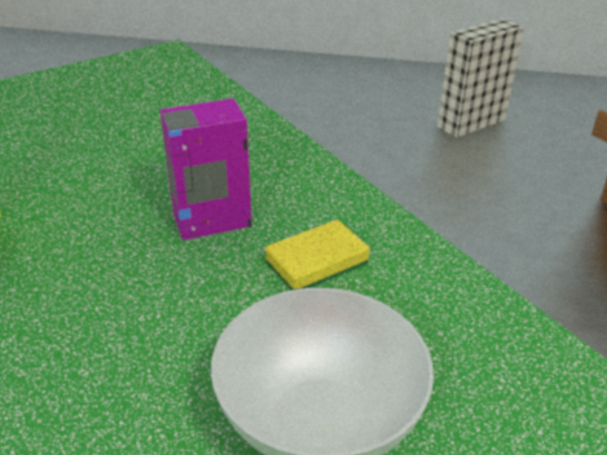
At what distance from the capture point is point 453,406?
2.110 feet

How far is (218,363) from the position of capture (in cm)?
59.7

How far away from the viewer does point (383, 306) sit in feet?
2.124

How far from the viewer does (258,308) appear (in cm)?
64.9

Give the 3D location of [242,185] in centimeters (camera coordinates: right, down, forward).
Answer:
(-7.4, -5.1, 82.4)

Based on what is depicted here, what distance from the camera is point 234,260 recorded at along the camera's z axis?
812 millimetres

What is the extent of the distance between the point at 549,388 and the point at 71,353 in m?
0.476

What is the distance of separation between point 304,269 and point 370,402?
18.1 centimetres

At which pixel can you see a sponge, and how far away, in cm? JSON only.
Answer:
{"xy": [316, 256], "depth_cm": 78.0}

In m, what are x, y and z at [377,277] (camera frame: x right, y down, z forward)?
(0.086, 0.058, 0.790)

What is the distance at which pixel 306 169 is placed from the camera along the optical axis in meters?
0.976

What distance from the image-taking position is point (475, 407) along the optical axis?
0.642m

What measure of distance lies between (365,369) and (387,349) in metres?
0.030

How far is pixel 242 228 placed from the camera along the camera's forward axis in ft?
2.827

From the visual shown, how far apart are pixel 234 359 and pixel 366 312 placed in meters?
0.135
